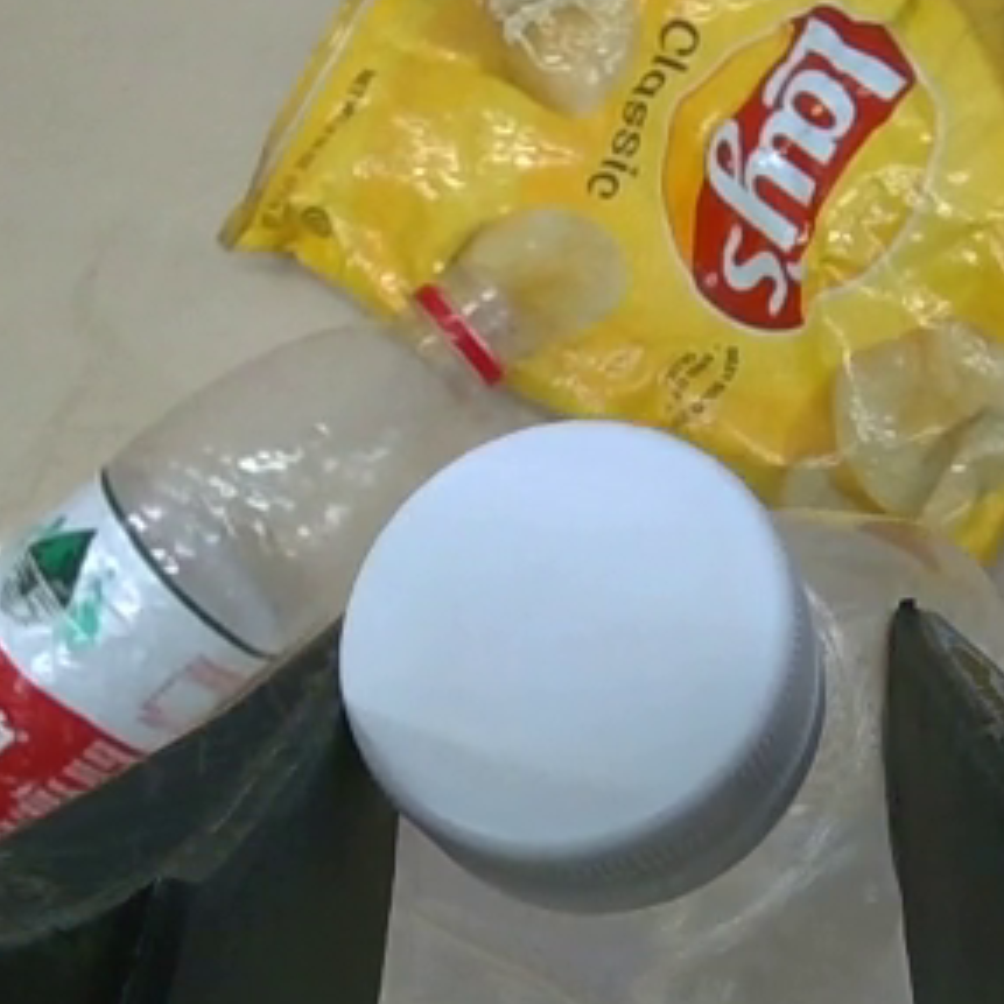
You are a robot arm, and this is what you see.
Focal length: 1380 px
Prompt: Which is more close to camera, the bottle at (x=218, y=540) or the white cap at (x=582, y=680)?
Response: white cap

Prompt: Determine the physical width of the white cap at (x=582, y=680). (Unit: cm) Just the number.
Response: 4.2

Prompt: From this vantage point, how far off is the yellow chip bag at (x=753, y=131)? (Unit: cm) Just the number.
Response: 34.7

